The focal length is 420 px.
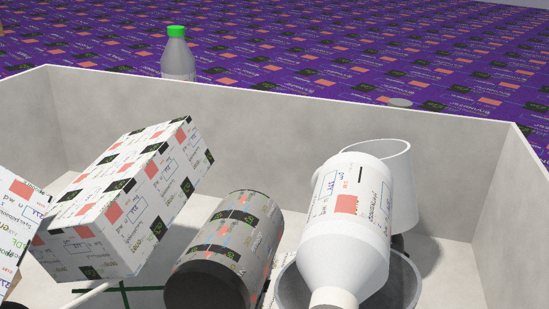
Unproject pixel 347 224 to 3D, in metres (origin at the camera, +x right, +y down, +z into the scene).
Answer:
(0.048, 0.046, 0.276)

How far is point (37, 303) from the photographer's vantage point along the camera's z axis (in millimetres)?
420

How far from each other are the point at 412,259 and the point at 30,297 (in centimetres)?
42.1

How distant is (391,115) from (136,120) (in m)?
0.34

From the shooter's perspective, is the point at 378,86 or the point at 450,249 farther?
the point at 378,86

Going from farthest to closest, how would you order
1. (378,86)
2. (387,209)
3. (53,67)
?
(378,86)
(53,67)
(387,209)

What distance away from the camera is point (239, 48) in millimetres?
1402

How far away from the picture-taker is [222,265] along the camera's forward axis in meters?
0.32

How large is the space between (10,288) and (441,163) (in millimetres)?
491

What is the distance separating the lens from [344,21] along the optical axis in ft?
6.43

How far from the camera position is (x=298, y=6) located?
7.589 feet

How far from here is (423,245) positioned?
526mm

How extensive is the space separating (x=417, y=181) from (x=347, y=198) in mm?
251

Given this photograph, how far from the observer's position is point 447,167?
496 millimetres

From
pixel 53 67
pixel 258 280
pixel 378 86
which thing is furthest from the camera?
pixel 378 86

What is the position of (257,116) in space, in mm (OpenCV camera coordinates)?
(-22, -48, 529)

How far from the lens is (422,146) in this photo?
0.49 meters

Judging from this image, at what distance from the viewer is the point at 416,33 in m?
1.77

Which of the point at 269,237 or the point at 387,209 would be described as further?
the point at 269,237

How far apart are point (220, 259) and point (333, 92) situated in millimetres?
781

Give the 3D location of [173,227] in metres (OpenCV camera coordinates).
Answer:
(-0.129, 0.094, 0.536)

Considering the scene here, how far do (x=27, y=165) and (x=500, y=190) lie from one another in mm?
593

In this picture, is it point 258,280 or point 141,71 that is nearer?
point 258,280
